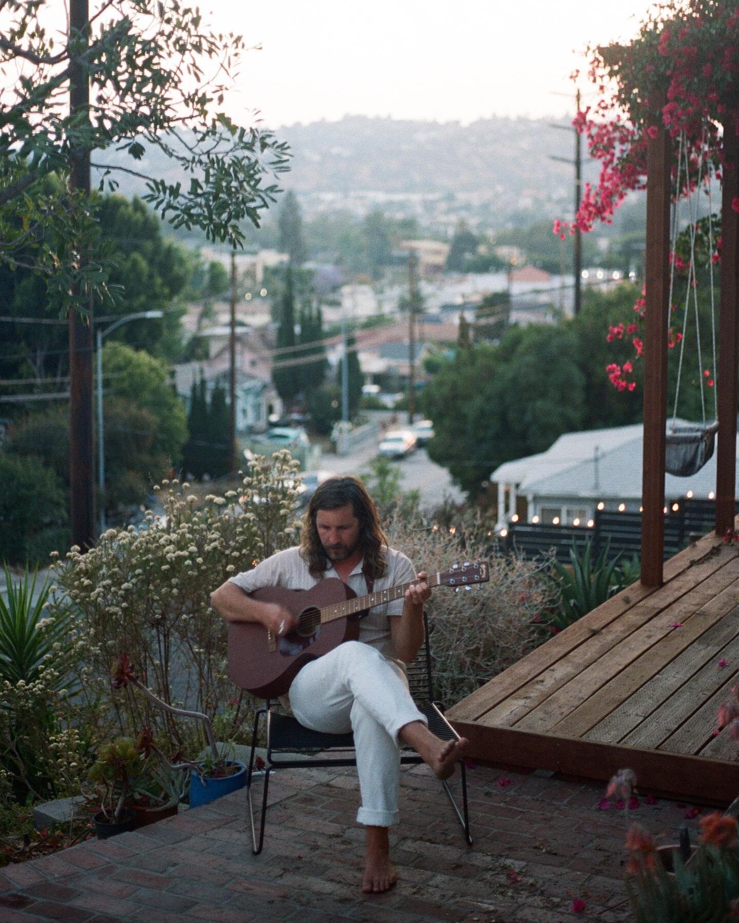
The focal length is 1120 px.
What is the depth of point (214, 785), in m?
3.467
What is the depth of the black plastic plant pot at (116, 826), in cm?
336.3
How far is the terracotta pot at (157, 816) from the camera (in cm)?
347.5
